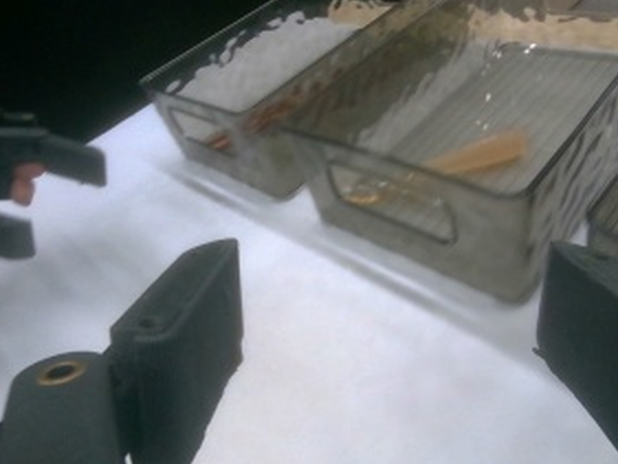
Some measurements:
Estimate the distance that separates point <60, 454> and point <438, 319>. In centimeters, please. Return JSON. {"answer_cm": 21.7}
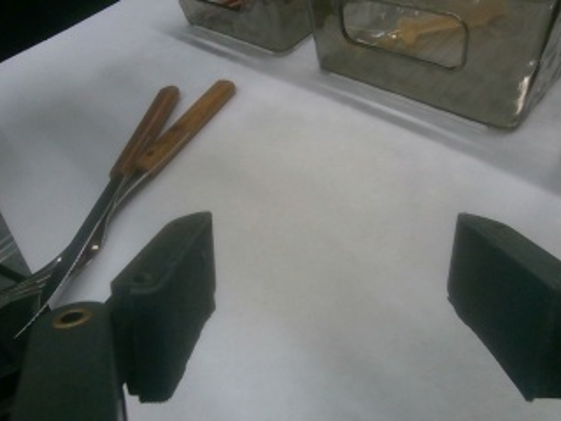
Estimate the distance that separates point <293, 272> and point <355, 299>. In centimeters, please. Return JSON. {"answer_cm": 3.3}
